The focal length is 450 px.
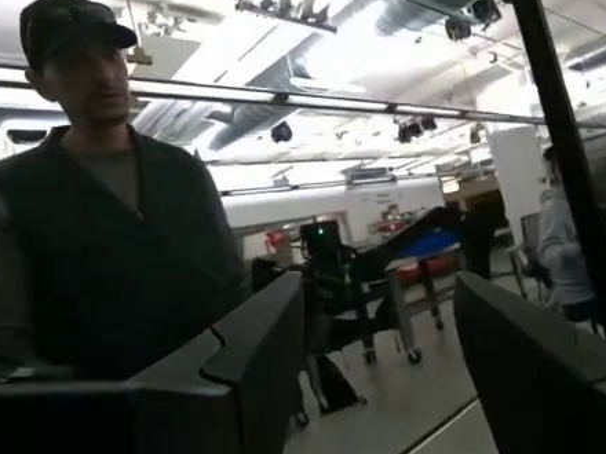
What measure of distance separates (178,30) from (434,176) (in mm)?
3290

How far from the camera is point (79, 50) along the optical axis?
2.540 feet

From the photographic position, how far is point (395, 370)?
3926mm

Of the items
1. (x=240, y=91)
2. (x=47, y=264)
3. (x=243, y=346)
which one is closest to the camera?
(x=243, y=346)

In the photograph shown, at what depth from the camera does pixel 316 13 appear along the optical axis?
2.727m

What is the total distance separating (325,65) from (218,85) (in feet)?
3.323

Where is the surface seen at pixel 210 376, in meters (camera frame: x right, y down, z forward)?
(-0.012, 0.020, 0.062)

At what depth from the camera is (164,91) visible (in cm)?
262.3

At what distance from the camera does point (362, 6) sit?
2.778 meters

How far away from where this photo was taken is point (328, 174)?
5.160 m

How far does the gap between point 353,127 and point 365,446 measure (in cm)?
348.1

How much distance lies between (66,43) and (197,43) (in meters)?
2.777

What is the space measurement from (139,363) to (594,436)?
0.819m

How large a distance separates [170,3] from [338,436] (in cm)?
310.9

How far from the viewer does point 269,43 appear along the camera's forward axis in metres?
2.963

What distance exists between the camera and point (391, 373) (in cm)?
387.1

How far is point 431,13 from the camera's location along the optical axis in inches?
113.78

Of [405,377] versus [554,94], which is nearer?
[554,94]

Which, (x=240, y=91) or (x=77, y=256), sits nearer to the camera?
(x=77, y=256)

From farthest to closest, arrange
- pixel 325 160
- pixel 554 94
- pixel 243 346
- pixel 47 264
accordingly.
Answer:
pixel 325 160 → pixel 47 264 → pixel 554 94 → pixel 243 346

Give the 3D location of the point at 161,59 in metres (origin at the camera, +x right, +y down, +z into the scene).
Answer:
(-1.029, -1.230, 3.344)

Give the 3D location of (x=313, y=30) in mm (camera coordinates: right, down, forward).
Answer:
(68, -1254, 2825)

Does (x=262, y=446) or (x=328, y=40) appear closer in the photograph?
(x=262, y=446)
